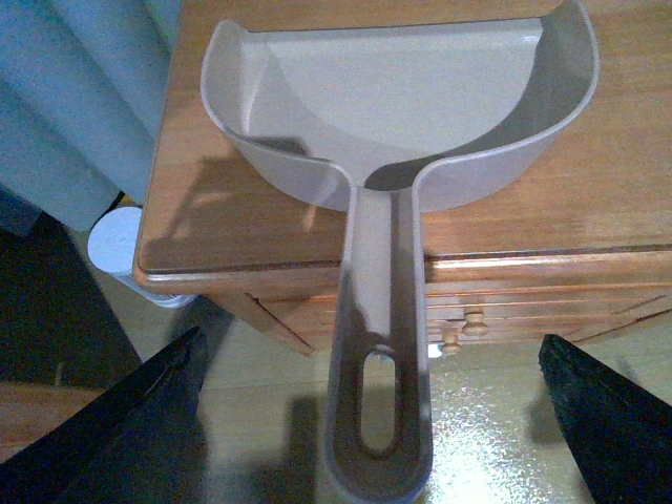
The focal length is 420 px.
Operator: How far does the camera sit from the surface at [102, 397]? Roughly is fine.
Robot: The camera is 3 inches from the surface at [102, 397].
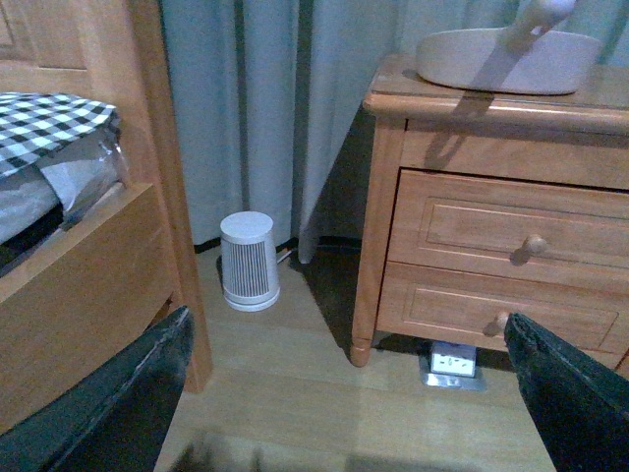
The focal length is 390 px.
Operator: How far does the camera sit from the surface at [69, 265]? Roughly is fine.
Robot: The camera is 13 inches from the surface at [69, 265].
